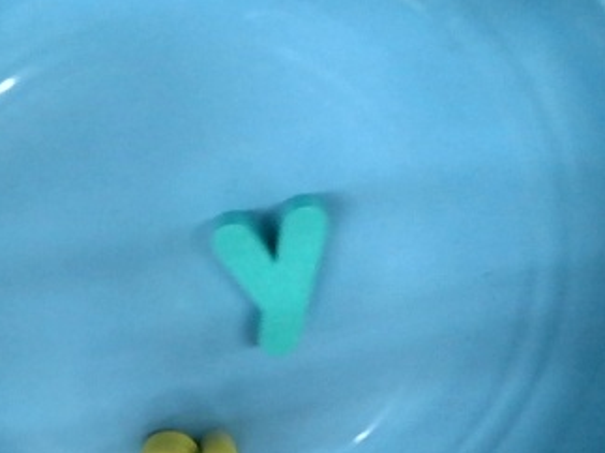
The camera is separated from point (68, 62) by 0.13 m.
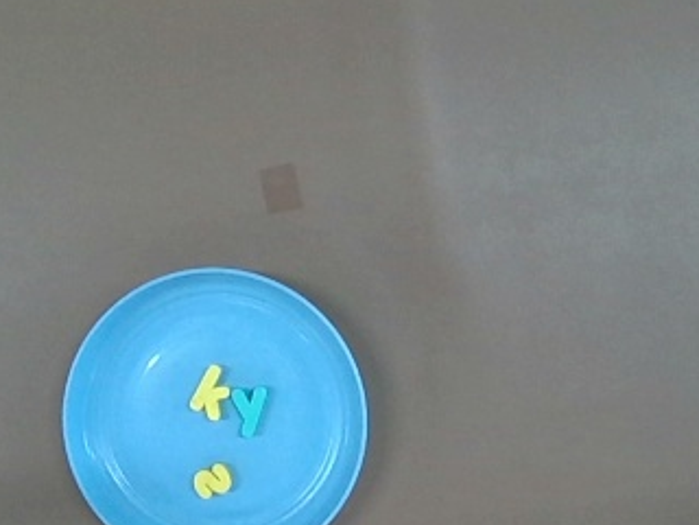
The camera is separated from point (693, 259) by 0.57 m.
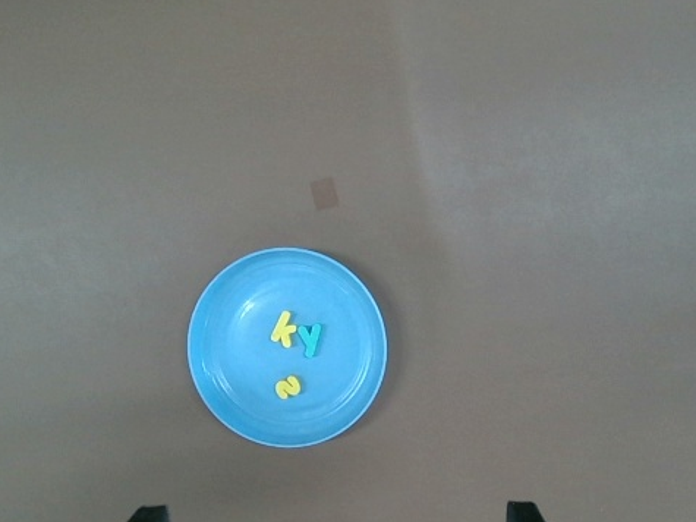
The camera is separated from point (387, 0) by 0.58 m.
